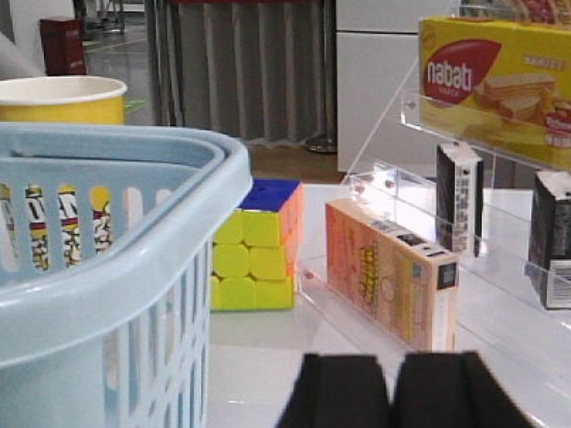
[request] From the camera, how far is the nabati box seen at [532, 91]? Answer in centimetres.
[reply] Depth: 48.5 centimetres.
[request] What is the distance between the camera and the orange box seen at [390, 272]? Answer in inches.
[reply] Looks like 20.3 inches.
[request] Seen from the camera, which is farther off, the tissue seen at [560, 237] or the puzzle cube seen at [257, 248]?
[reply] The puzzle cube is the more distant one.
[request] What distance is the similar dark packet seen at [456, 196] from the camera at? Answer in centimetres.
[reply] I'd estimate 48.9 centimetres.
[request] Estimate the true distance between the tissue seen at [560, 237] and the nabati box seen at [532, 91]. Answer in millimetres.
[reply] Looks like 123 millimetres.
